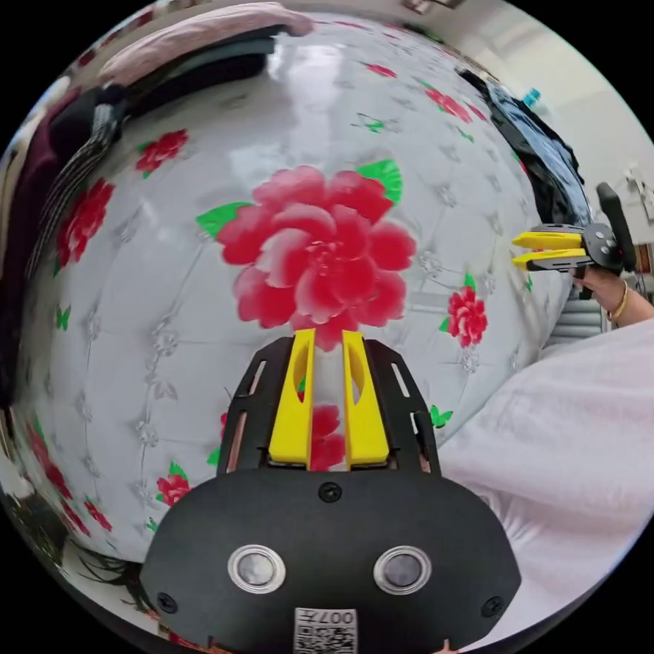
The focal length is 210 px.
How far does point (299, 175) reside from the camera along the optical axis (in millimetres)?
202

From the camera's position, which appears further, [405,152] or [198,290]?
[405,152]

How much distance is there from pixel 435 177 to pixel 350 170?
13.9cm

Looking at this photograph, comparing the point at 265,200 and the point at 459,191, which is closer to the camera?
the point at 265,200

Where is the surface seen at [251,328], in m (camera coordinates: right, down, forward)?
(-0.074, 0.001, 0.195)

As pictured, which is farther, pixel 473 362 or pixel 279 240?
pixel 473 362

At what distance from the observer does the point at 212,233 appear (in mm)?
187

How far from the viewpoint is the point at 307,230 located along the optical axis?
203 millimetres

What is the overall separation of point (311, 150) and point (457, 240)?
0.749ft

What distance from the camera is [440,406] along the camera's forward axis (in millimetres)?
230

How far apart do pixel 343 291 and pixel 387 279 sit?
2.11 inches

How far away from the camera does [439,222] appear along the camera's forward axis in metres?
0.234

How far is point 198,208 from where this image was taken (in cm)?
18.3

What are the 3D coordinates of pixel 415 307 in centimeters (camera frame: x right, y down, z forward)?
(10.2, -2.3, 22.5)

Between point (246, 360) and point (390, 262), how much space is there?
0.609 ft

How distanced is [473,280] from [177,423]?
41.9 centimetres

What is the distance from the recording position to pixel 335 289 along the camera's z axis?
209 millimetres

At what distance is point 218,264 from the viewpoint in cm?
18.9

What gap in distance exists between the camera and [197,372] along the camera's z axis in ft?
0.610

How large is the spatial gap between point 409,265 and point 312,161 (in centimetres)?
17.3

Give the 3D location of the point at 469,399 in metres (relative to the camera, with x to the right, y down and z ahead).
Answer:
(0.202, 0.103, 0.241)
